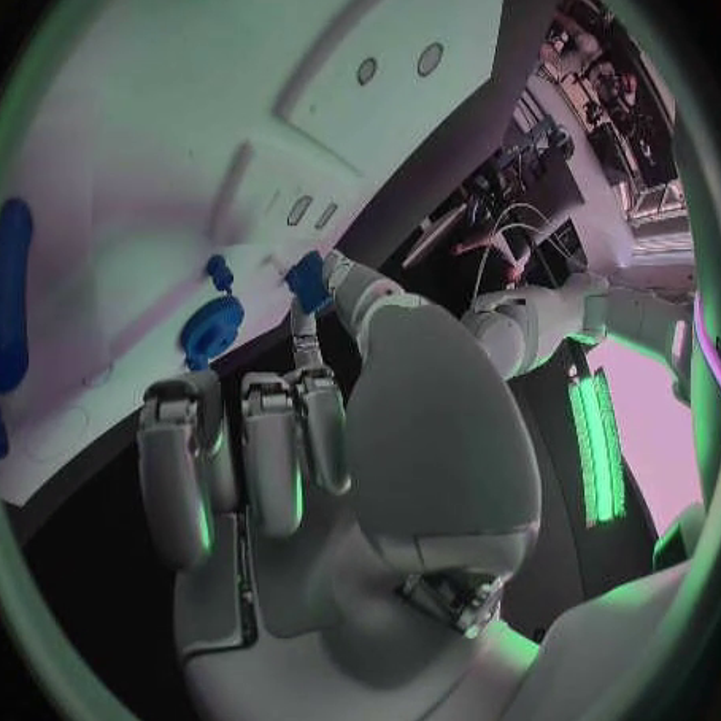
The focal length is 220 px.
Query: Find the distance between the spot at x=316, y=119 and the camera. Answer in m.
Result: 0.080 m
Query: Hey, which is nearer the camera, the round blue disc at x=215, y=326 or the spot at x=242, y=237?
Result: The spot at x=242, y=237
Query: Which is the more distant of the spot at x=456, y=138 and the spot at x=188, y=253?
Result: The spot at x=456, y=138
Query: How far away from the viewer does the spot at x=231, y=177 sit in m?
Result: 0.076 m
